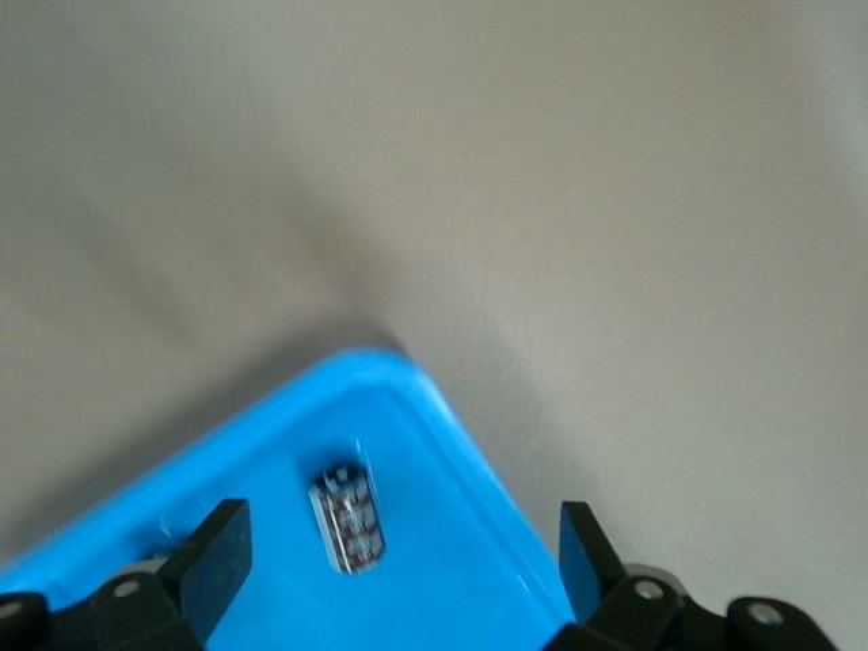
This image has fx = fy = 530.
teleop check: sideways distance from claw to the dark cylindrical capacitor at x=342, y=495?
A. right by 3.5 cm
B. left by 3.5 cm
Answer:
B
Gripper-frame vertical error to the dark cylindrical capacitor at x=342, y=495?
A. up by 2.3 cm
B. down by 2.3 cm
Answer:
B
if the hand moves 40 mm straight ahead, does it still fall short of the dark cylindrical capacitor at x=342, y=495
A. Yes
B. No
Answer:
A
